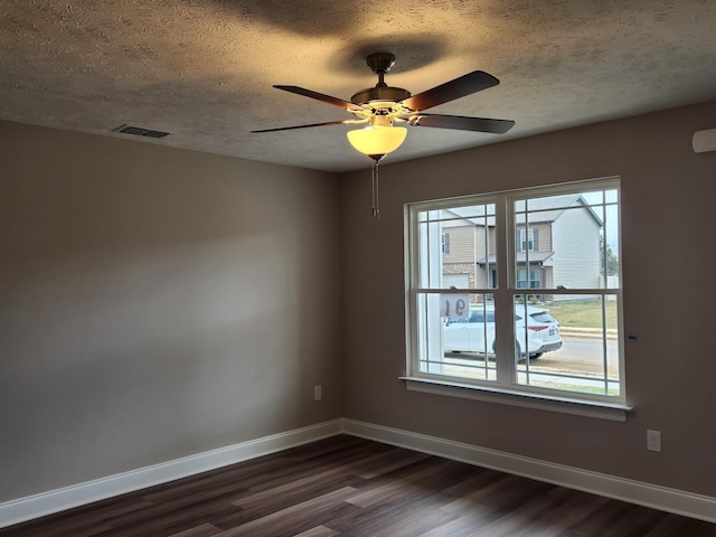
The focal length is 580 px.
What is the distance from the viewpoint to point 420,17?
222 cm

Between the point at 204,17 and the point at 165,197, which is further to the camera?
the point at 165,197

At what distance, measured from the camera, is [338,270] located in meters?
5.46

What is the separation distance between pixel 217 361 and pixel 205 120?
1.88 m

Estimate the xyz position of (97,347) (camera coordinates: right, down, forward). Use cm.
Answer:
(-172, 52, 387)

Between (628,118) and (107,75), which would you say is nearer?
(107,75)

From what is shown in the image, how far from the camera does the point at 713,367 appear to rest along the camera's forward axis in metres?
3.34

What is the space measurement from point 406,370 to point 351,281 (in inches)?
38.8

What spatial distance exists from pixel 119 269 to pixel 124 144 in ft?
2.82

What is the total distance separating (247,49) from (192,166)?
2.07 metres

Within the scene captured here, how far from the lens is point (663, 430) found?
3.51 metres

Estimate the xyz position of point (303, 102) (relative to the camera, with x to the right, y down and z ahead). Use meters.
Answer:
(-0.30, -0.92, 3.25)

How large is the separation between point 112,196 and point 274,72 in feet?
5.93

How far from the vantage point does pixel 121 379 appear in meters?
3.97

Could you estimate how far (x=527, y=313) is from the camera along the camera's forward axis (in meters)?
4.24

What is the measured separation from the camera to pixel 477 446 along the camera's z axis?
4422 mm

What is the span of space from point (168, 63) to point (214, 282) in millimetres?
2147

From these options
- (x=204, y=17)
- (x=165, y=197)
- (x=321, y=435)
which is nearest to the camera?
(x=204, y=17)

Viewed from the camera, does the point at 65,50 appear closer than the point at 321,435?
Yes

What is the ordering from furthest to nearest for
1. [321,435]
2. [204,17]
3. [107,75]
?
[321,435]
[107,75]
[204,17]

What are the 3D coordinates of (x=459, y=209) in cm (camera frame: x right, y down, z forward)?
(81, -47, 468)

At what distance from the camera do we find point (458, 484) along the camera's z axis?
3.98 meters

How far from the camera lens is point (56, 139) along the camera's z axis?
3729mm
